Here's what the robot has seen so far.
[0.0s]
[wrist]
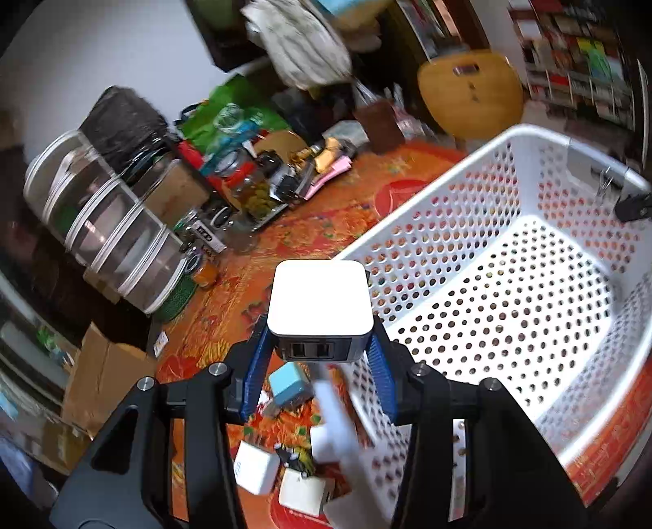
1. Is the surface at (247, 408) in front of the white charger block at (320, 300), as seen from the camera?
yes
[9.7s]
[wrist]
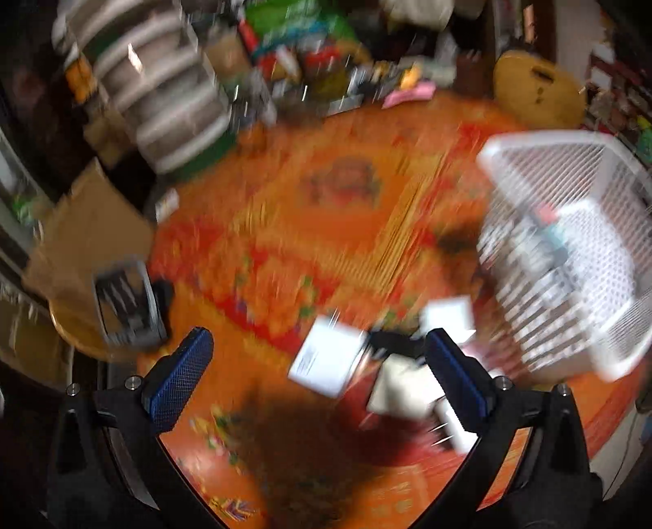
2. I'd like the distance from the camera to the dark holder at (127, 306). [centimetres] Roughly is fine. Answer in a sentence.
It's about 27 centimeters away.
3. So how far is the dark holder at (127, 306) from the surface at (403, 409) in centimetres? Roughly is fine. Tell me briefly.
~36 centimeters
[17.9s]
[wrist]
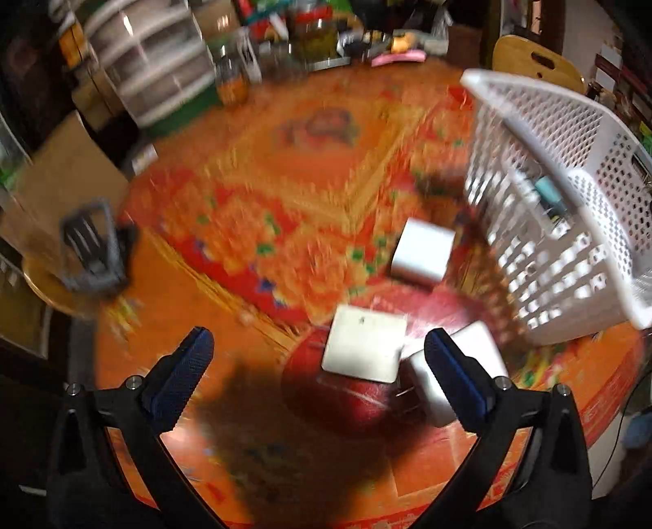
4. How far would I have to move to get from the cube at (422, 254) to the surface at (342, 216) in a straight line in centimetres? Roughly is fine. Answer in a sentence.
It's about 10 centimeters.
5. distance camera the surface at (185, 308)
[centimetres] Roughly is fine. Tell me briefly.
Estimated at 23 centimeters.
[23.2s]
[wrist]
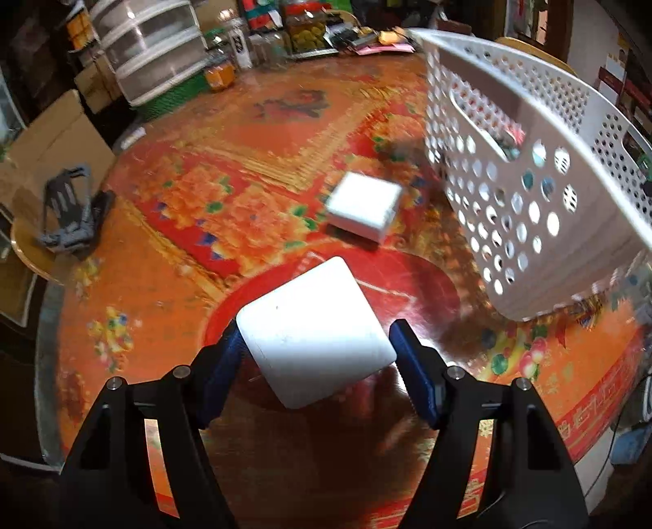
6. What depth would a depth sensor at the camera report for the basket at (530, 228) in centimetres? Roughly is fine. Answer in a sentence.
I'd estimate 8 centimeters.
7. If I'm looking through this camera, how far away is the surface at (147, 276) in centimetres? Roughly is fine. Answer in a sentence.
The surface at (147, 276) sits about 20 centimeters away.
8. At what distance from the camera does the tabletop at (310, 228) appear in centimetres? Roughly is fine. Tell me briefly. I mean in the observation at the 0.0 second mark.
Close to 52 centimeters.
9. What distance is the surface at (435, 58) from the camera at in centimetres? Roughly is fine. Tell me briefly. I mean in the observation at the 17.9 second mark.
45 centimeters, roughly.
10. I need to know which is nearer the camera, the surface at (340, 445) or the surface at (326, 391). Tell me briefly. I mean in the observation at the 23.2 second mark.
The surface at (326, 391), I think.
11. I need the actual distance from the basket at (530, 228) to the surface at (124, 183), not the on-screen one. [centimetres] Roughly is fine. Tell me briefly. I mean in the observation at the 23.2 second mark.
Straight line: 48 centimeters.
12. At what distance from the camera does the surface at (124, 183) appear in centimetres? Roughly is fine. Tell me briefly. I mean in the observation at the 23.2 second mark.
30 centimeters from the camera.
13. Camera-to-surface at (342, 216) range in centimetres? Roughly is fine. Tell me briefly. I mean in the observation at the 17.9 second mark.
25 centimeters.
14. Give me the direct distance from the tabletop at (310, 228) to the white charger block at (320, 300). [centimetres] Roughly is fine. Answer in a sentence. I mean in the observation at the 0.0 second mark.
The distance is about 41 centimeters.
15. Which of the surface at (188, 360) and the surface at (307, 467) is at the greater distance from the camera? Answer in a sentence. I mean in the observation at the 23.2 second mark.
The surface at (188, 360) is more distant.
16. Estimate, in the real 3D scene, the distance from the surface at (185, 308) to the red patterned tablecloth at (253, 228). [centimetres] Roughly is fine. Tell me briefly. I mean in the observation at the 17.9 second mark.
Roughly 11 centimeters in a straight line.
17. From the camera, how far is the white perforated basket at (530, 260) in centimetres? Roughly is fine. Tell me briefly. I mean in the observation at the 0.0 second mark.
About 21 centimeters.
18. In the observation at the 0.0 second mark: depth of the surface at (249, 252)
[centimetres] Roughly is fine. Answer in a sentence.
The camera is 60 centimeters from the surface at (249, 252).
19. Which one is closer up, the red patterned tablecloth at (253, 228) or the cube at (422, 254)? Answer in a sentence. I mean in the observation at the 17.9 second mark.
The nearer one is the cube.
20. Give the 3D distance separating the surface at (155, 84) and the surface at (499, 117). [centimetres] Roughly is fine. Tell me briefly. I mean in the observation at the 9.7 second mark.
approx 76 centimeters
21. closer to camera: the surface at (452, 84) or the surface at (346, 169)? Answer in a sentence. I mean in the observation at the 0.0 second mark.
That would be the surface at (346, 169).
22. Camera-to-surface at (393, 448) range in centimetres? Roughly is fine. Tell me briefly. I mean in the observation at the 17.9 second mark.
14 centimeters or so.
